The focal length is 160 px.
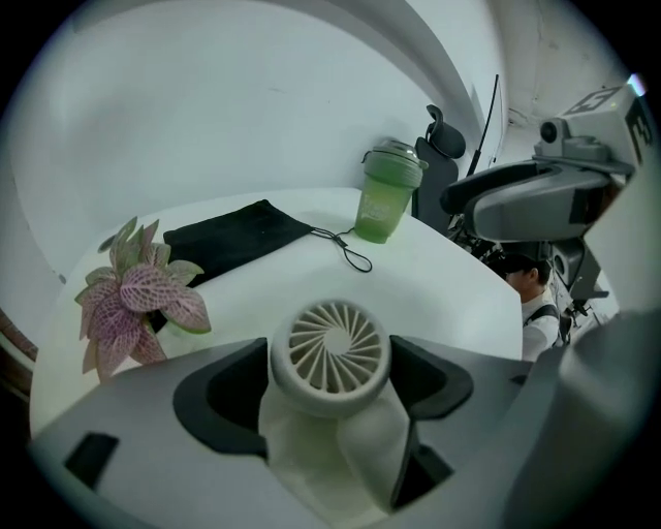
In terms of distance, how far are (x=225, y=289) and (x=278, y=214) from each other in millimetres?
168

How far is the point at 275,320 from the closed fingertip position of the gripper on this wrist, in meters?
0.060

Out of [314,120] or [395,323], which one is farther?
[314,120]

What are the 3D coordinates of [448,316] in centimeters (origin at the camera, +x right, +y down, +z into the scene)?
(14.2, 6.5, 15.6)

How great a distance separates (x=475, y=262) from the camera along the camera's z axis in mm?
271

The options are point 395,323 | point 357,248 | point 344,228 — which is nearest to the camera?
point 395,323

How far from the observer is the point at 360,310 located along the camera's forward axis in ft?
0.340

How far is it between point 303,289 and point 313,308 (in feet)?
0.204

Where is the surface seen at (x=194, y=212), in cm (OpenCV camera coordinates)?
(-28.5, -10.7, 26.0)

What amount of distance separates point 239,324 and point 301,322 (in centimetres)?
6.7

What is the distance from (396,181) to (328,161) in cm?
42.6

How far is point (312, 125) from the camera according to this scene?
0.395 meters

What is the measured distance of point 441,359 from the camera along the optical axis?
0.062m

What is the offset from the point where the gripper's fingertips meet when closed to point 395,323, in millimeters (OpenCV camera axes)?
(57, 7, 33)

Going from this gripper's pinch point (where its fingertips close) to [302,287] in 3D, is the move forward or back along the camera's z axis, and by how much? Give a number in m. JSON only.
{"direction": "forward", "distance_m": 0.053}

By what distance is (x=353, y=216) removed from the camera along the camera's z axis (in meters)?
0.334

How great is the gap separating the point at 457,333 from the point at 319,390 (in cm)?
16.5

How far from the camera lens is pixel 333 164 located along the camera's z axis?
527 mm

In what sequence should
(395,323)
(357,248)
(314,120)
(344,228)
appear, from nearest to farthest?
(395,323) < (357,248) < (344,228) < (314,120)

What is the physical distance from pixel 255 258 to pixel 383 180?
0.197 m

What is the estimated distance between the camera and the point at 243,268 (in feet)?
0.553

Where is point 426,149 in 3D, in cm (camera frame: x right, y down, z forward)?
(33.5, -39.9, 42.4)

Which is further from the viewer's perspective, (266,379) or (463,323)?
(463,323)

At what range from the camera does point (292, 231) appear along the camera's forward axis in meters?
0.235

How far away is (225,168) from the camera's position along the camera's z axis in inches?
13.31

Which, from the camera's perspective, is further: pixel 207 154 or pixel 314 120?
pixel 314 120

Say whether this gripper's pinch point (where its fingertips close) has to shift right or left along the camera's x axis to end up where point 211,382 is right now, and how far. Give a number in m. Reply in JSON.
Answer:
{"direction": "left", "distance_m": 0.058}
